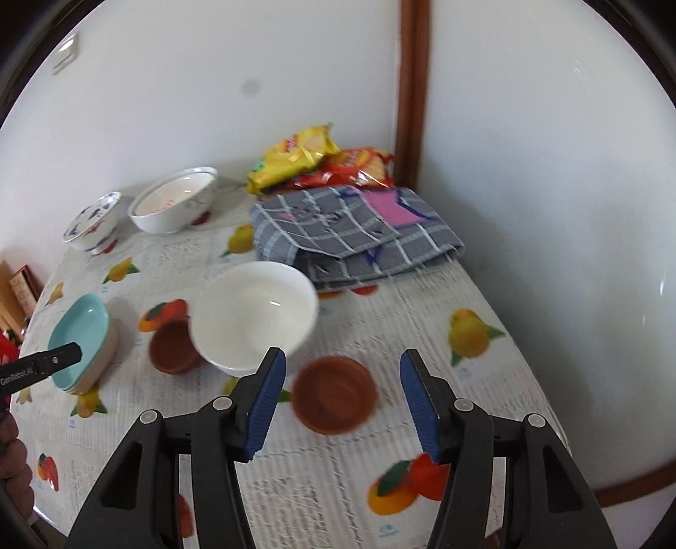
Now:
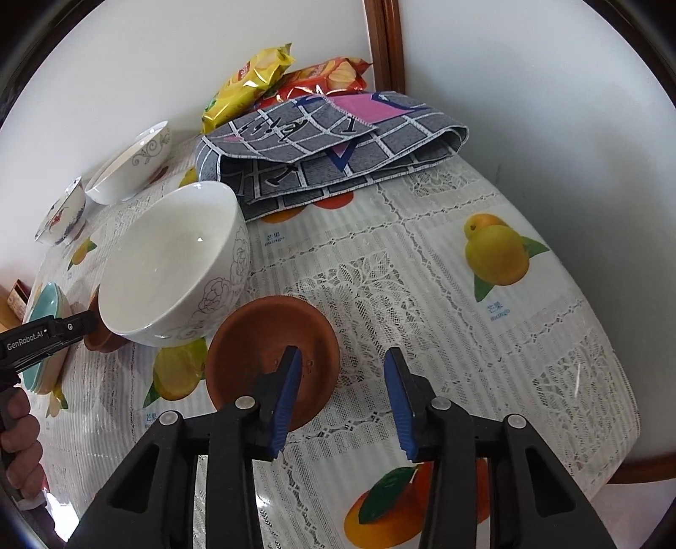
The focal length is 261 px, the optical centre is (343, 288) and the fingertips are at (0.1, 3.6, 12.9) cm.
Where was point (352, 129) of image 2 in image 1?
[381, 232]
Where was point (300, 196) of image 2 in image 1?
[342, 282]
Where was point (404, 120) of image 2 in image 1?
[419, 229]
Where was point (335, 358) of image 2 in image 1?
[373, 393]
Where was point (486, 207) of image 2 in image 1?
[467, 303]
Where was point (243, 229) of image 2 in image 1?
[317, 310]
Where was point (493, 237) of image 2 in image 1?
[467, 326]
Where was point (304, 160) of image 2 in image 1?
[348, 256]
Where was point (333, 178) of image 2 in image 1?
[366, 272]
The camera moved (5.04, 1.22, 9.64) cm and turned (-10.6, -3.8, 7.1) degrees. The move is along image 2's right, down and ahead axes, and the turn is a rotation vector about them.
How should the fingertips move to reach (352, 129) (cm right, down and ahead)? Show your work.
Same point in image 1: (381, 232)
Lens distortion: too large to triangulate
Depth by eye ≈ 22.6 cm
Right of the camera ≈ 0.9 cm
Down from the camera ≈ -15.8 cm
Offset = (right, down, depth) − fingertips = (0.9, -15.8, 22.6) − (0.1, 3.6, 12.9) = (0.8, -19.4, 9.7) cm
Between the fingers? no
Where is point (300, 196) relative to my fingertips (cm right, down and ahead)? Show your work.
Same point in image 1: (342, 282)
Lens distortion: small
Corrected for the turn = (342, 282) rotated by (10.6, 3.8, -7.1) degrees = (356, 232)
Shift in x = 356 − 300 = 56 px
Pixels from centre = 356 − 343 = 13 px
Depth = (focal length × move right − pixels from centre × move ahead) / shift = (261 × 5.04 − 13 × 9.64) / 56 = (1315.44 − 125.32) / 56 = 1190.12 / 56 = 21.3 cm
Right of the camera ≈ -3.7 cm
Down from the camera ≈ -8.0 cm
Offset = (right, down, depth) − fingertips = (-3.7, -8.0, 21.3) − (0.1, 3.6, 12.9) = (-3.8, -11.6, 8.4) cm
Between the fingers? no
